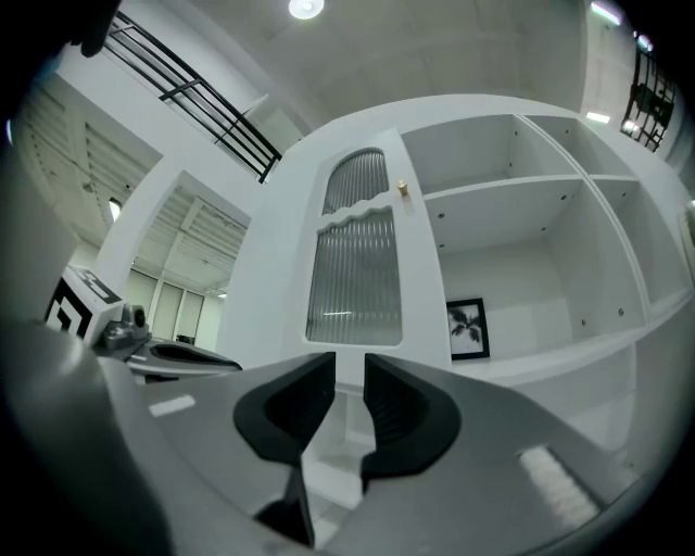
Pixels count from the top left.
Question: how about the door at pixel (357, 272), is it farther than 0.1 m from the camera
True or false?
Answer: True

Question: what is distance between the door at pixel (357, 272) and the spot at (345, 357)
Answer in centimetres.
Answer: Approximately 14.4 cm

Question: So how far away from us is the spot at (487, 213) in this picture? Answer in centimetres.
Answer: Approximately 28.2 cm

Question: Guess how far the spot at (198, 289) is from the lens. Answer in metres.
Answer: Approximately 4.416 m

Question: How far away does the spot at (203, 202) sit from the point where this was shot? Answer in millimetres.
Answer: Approximately 1235 mm

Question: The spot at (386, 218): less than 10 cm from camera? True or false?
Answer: False

